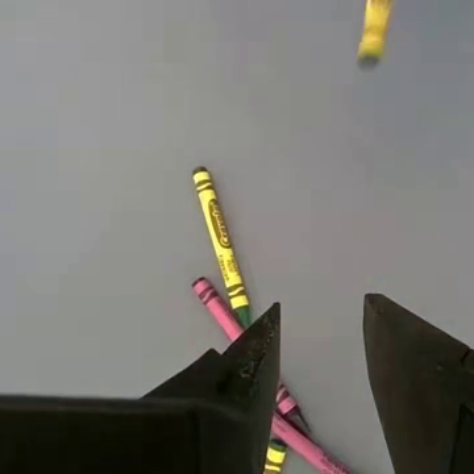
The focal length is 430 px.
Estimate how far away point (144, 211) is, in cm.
24.0
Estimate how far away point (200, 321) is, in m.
0.22
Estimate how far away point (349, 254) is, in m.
0.22
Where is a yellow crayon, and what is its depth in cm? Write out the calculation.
Location: (217, 229)
Opposite edges: (199, 167), (242, 309)
Size in the image = sqrt((242 - 199)**2 + (309 - 167)**2) = 148 px
Physical size ~ 8.0 cm
Distance = focal length * physical size / size in the image = 430 * 8.0 / 148 = 23.2 cm
